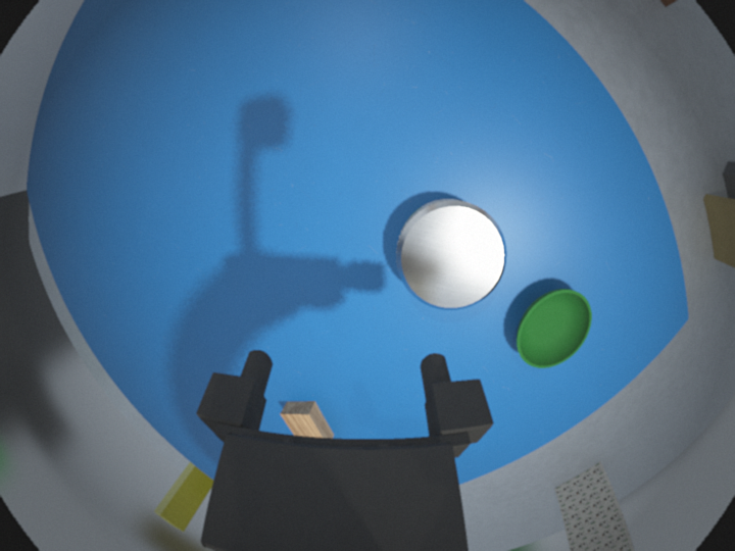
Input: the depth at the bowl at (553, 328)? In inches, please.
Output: 8.6 in.
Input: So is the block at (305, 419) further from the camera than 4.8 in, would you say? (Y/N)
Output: Y.
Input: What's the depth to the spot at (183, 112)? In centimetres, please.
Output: 21.2 cm.
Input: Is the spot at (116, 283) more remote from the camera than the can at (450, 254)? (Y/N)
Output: Y.
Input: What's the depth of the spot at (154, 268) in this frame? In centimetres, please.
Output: 28.8 cm.
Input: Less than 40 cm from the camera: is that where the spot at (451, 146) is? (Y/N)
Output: Y.
